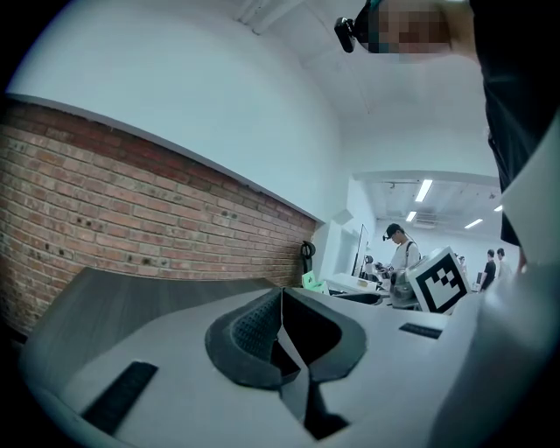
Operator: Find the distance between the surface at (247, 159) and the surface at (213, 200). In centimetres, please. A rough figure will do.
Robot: 32 centimetres.
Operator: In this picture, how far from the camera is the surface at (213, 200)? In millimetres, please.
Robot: 729 millimetres.
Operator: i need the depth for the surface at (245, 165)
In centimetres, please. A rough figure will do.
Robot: 71 centimetres.
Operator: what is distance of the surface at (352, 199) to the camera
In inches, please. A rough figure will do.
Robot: 59 inches.
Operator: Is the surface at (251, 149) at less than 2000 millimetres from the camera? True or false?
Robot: True.
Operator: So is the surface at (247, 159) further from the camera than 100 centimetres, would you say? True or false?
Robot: False.
